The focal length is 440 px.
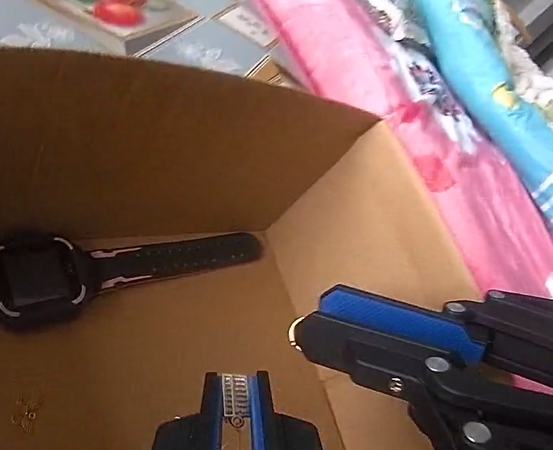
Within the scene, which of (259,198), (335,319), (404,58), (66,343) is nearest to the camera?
(335,319)

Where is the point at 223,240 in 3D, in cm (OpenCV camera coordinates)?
(-3.0, 0.9, 25.0)

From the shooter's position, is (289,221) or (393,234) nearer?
(393,234)

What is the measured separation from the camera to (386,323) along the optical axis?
0.142 m

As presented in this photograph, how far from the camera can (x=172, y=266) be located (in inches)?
8.69

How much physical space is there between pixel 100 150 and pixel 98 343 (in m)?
0.086

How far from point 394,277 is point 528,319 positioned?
3.00 inches

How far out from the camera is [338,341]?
13.2 centimetres

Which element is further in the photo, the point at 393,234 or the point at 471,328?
the point at 393,234

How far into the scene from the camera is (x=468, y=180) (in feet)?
1.471

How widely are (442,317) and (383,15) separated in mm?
561

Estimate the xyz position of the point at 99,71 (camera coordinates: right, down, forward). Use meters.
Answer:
(-0.056, -0.051, 0.128)

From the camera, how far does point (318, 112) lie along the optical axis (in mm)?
191

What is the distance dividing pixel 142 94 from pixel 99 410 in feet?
0.425

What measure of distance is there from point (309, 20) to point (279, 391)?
441 millimetres

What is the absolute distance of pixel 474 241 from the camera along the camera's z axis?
0.382 m

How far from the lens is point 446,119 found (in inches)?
21.04

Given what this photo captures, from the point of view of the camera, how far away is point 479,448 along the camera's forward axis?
8.2 centimetres

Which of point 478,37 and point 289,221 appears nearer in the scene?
point 289,221

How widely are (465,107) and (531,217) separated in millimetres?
208

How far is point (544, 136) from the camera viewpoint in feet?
1.898

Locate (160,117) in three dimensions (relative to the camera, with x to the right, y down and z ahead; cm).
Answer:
(-4.3, -4.1, 15.8)

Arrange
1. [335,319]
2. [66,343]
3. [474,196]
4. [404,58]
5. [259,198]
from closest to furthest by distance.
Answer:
1. [335,319]
2. [66,343]
3. [259,198]
4. [474,196]
5. [404,58]
